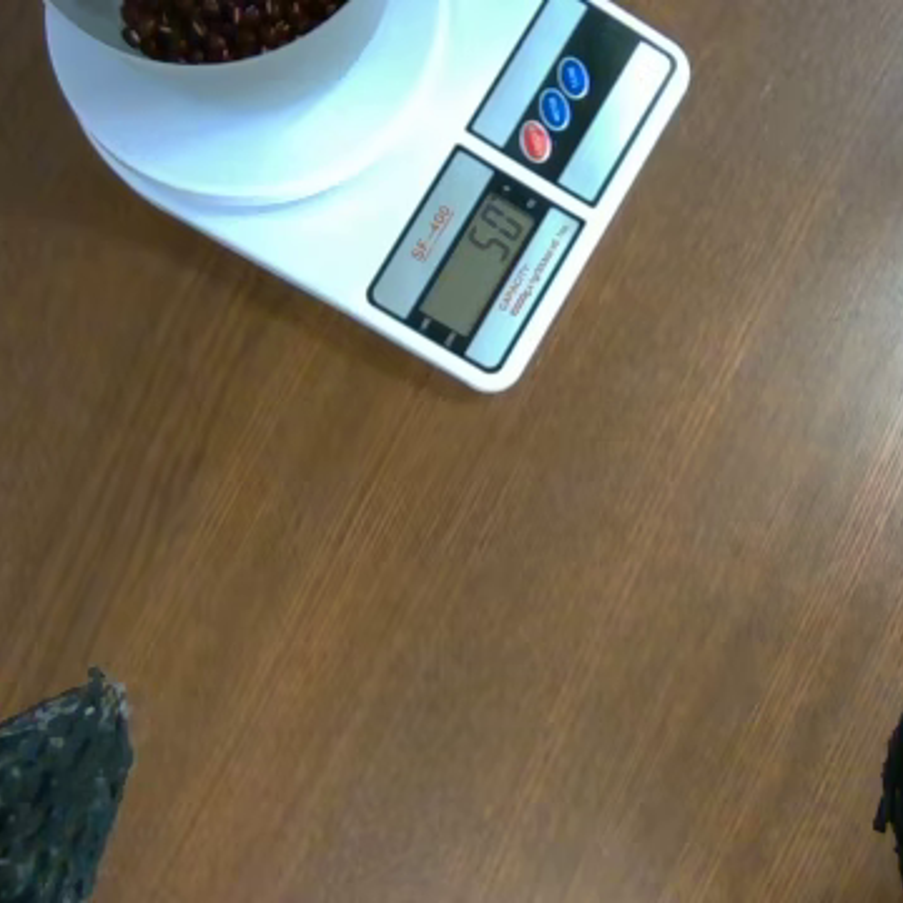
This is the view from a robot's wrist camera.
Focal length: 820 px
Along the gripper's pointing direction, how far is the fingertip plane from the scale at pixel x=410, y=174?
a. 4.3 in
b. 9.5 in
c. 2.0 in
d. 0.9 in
b. 9.5 in
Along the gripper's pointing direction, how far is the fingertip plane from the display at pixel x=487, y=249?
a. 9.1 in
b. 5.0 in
a. 9.1 in
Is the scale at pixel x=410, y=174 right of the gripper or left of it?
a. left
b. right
a. left
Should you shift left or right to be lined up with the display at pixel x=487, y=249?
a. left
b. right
a. left
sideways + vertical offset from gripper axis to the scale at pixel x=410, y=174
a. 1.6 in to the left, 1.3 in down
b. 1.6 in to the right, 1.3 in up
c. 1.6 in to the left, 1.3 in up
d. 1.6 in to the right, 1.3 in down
c. 1.6 in to the left, 1.3 in up
